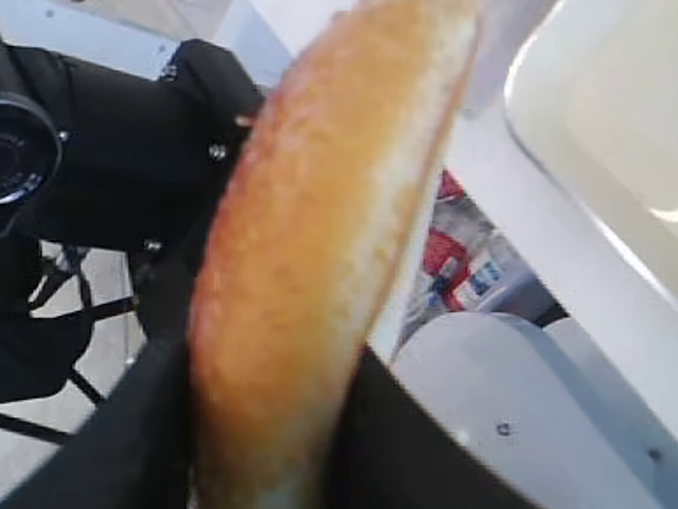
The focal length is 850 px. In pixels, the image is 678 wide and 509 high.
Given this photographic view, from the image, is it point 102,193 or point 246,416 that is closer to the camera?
point 246,416

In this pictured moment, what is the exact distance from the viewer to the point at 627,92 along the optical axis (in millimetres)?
318

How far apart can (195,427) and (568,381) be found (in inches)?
20.50

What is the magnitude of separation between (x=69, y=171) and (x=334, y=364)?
1.068ft

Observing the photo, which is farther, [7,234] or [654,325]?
[7,234]

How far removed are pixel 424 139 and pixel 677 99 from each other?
23.1cm

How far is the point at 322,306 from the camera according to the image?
101 mm

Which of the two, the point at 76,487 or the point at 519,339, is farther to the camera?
the point at 519,339

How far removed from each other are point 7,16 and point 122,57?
0.141 m

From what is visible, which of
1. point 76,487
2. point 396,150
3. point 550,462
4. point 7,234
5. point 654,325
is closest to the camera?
point 76,487

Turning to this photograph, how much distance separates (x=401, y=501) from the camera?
8.0cm

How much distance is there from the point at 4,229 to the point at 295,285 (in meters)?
0.319

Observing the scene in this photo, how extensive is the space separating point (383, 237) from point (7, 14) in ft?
2.906

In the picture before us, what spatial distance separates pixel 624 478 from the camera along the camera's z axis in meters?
0.561

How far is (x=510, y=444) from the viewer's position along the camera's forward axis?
2.031 ft

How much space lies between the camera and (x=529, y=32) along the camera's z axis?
1.083 ft

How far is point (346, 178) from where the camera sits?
10.0 centimetres

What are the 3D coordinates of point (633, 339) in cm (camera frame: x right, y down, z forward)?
(9.9, 2.9, 30.5)

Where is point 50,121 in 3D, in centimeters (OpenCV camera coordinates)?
(-12.7, -5.8, 36.7)

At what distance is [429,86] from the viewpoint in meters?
0.105

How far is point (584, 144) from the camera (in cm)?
32.6

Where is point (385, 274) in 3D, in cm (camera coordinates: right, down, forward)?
(0.5, 0.2, 10.3)

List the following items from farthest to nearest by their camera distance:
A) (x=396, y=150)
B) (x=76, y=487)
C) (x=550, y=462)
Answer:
(x=550, y=462)
(x=396, y=150)
(x=76, y=487)
